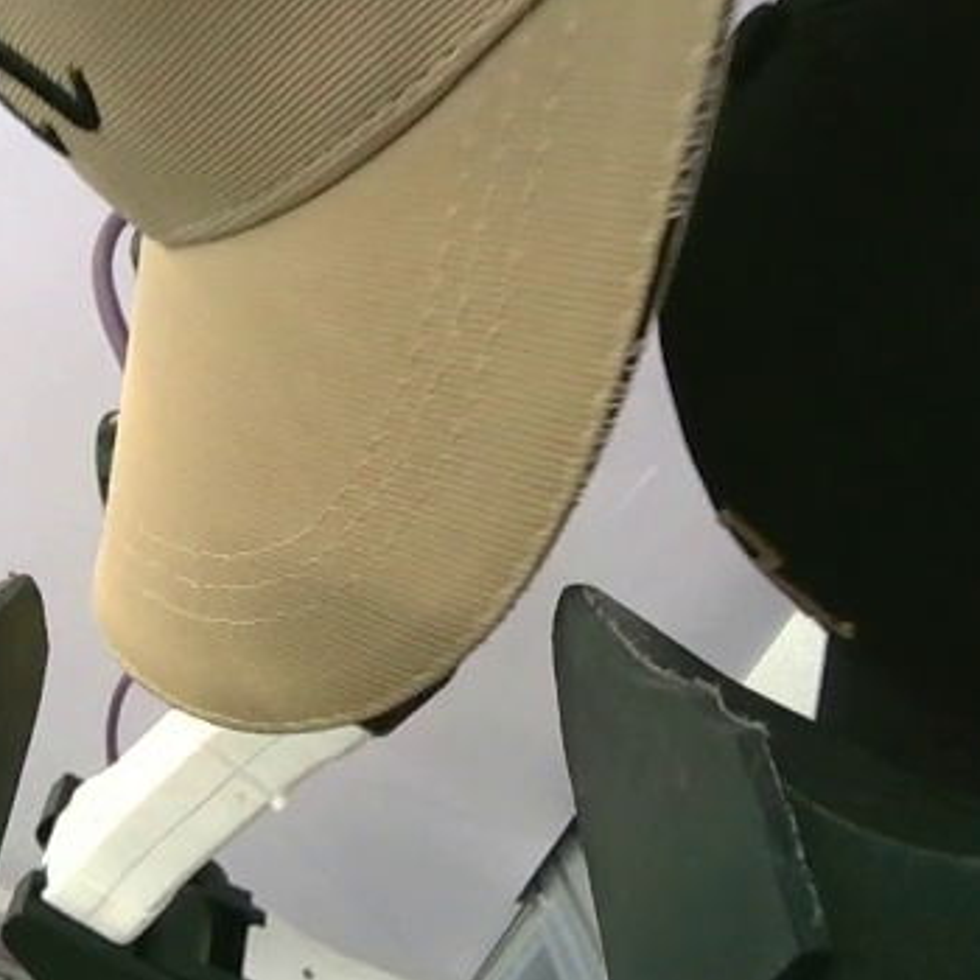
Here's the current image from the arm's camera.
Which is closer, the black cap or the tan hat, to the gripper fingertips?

The tan hat.

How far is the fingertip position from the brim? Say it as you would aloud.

Three centimetres.

